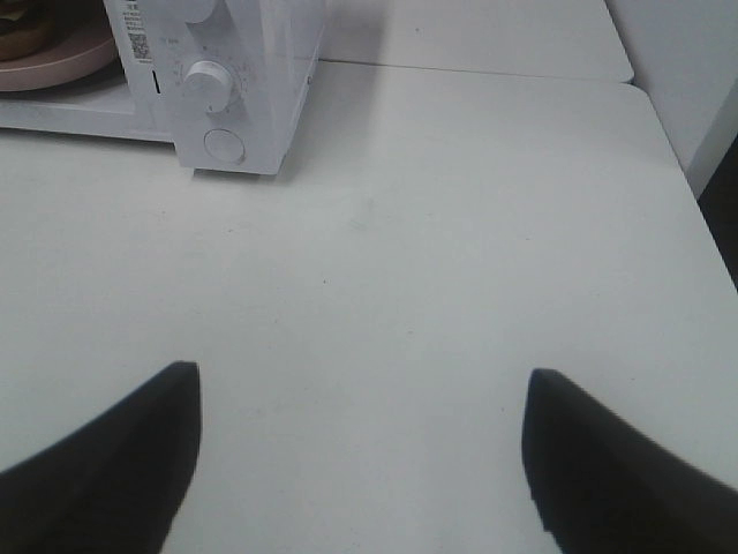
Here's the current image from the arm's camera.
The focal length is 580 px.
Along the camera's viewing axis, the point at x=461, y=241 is 0.491 m out.
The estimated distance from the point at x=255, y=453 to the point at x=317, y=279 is 0.146 m.
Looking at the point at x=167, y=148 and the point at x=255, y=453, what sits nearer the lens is the point at x=255, y=453.
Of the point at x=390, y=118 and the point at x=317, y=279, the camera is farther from the point at x=390, y=118.
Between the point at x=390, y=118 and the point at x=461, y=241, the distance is 0.191 m.
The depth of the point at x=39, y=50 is 0.564 m.
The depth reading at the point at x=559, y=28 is 0.751 m.
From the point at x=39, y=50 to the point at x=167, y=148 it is 0.153 m.
